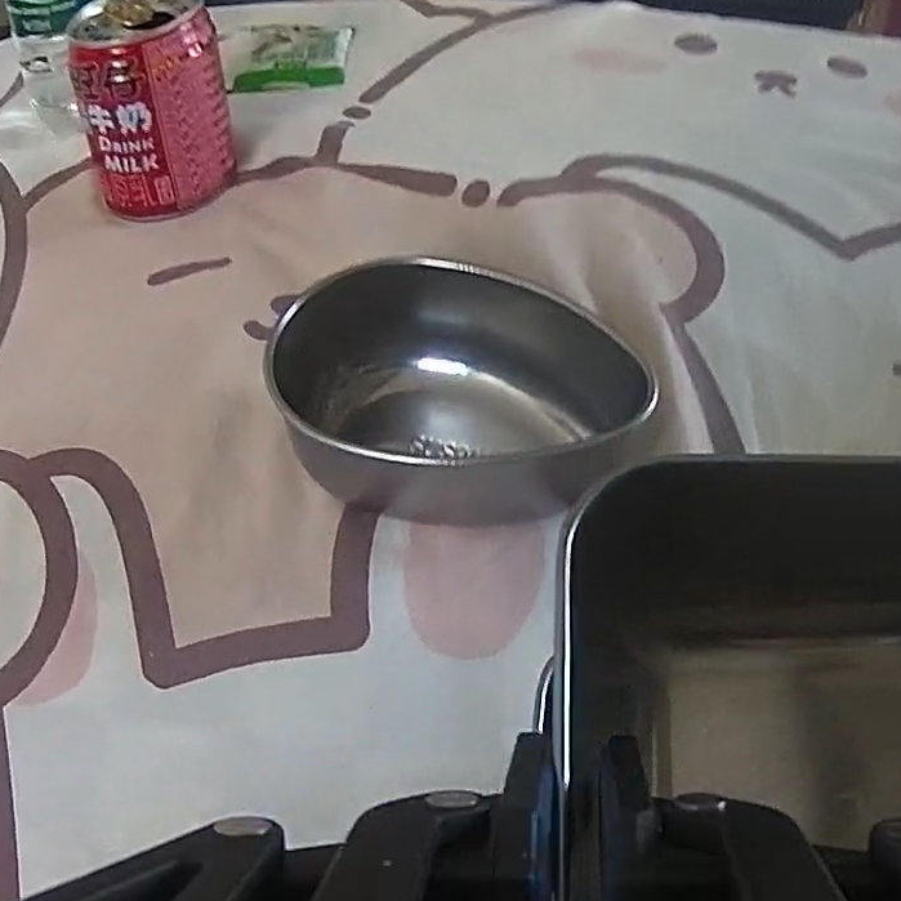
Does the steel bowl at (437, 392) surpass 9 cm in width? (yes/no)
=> yes
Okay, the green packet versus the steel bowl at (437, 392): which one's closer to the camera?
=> the steel bowl
